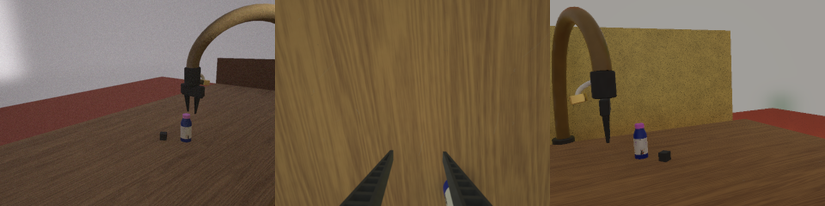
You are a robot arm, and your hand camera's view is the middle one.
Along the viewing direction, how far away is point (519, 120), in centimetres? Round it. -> It's 20 cm away.
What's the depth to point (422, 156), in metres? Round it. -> I'd say 0.22 m.
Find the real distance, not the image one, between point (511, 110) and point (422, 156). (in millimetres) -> My estimate is 138 mm.
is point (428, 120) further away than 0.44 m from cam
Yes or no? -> No
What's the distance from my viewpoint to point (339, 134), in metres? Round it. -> Around 0.22 m.
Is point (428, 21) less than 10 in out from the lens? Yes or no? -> Yes
